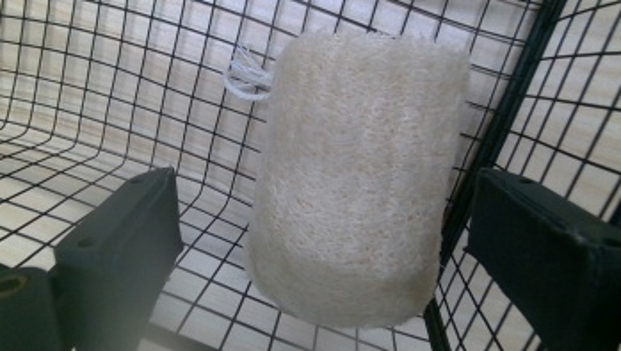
far object point [602, 300] vs point [395, 180]: point [395, 180]
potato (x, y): not in this picture
pixel of the loofah sponge: [356, 173]
d(point [79, 145], point [127, 15]): 3 inches
